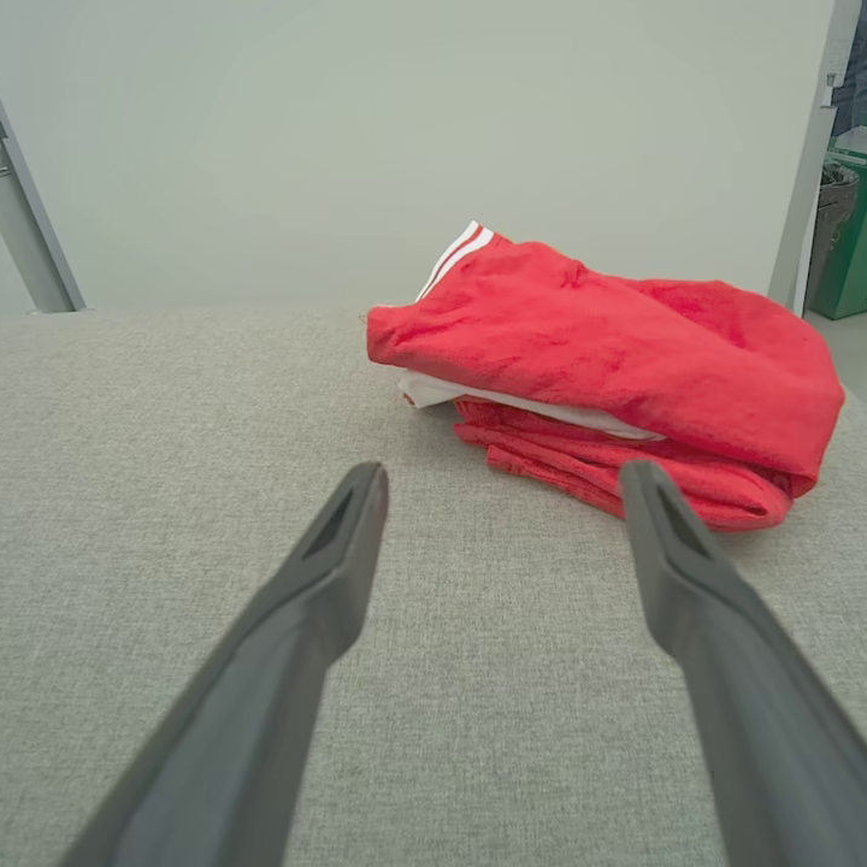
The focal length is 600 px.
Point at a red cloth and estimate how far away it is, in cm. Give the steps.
Pixel: (678, 353)
Endpoints: (368, 330), (829, 434)
Apparent size = √((829 − 368)² + (434 − 330)²) = 473 px
Real size ≈ 19.7 cm
Depth = focal length × real size ÷ apparent size = 600 × 19.7 ÷ 473 = 25.0 cm
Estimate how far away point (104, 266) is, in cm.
75.8
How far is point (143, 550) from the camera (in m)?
0.242
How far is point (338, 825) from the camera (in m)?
0.174
